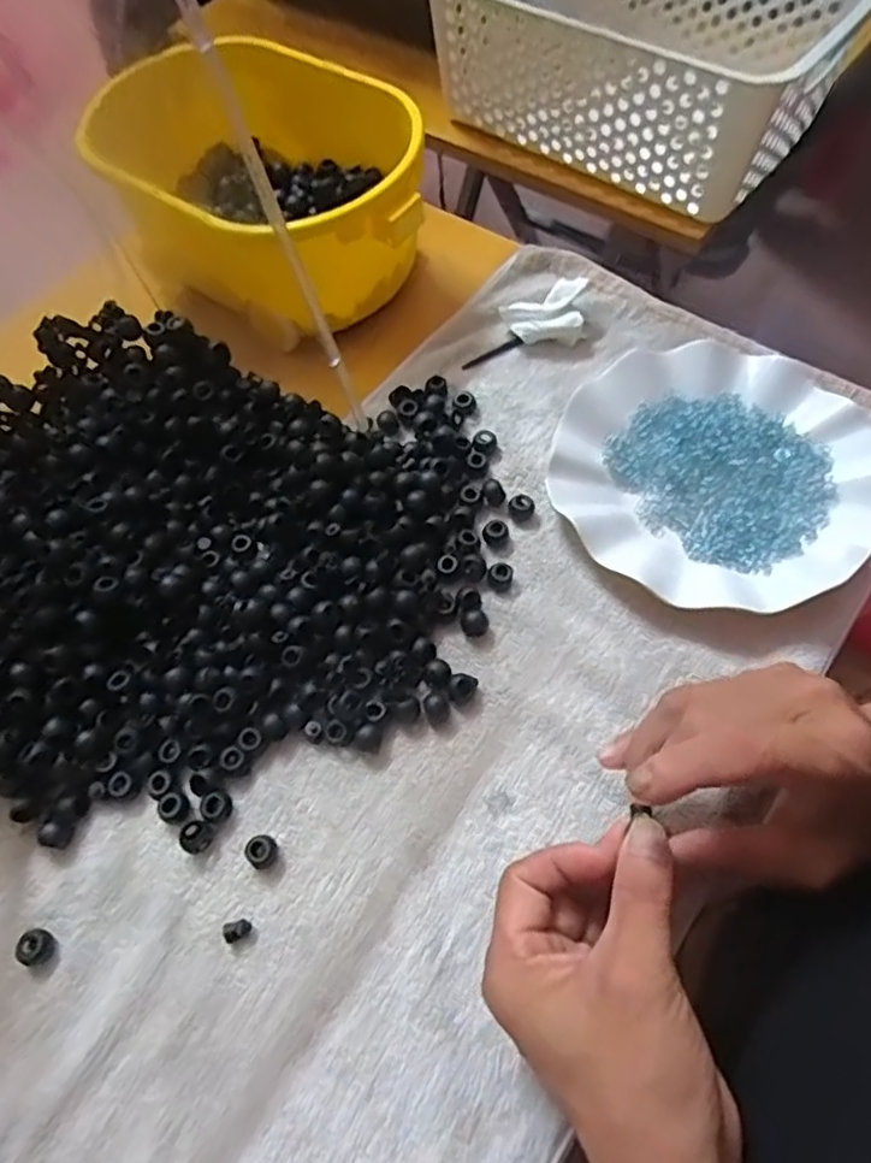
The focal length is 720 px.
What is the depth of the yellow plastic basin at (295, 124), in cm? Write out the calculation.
Edges: (75, 144), (424, 144)
Physical size ≈ 24.4 cm
Size in the image = 424 - 75 = 349 px
Depth = focal length · physical size / size in the image = 720 · 24.4 / 349 = 50.3 cm
